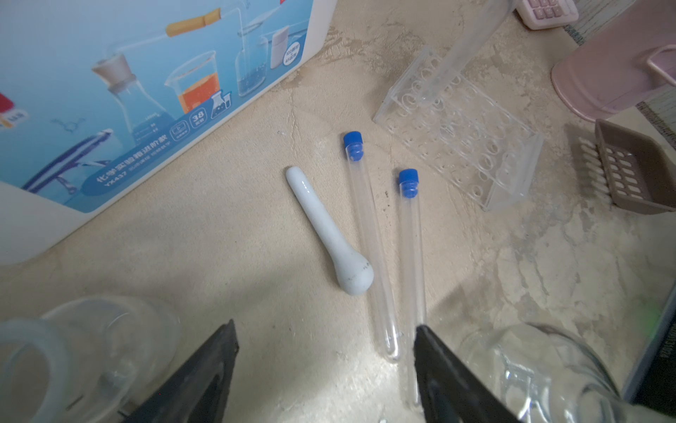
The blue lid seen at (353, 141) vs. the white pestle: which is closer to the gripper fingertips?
white pestle
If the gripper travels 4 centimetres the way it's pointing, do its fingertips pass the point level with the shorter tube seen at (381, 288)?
No.
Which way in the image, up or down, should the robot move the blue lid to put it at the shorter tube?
down
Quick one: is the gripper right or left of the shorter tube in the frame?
left
